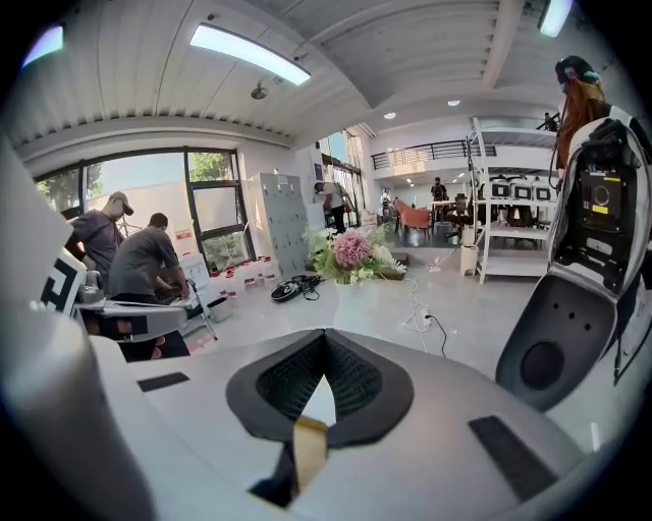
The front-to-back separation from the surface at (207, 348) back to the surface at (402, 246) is 4.6 ft.
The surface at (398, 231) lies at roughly 12.4 ft from the camera.
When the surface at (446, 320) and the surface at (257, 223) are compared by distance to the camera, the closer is the surface at (446, 320).
